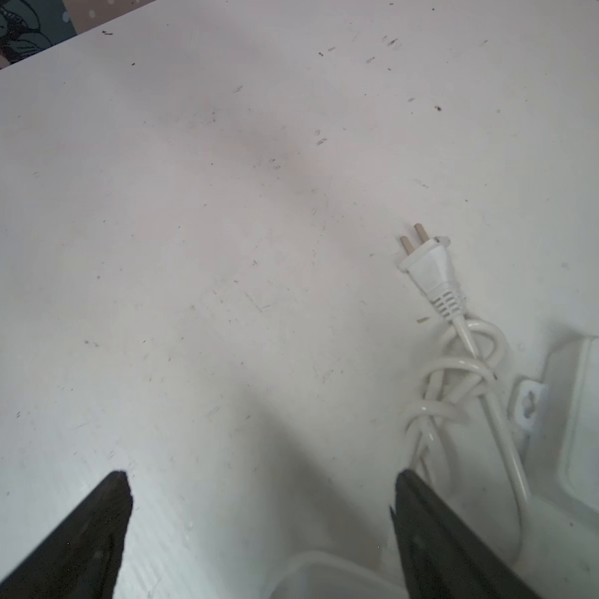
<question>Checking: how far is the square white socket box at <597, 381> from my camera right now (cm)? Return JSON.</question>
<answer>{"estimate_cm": 16.0}</answer>
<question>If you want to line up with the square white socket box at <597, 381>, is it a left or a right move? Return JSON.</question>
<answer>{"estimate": "right"}</answer>
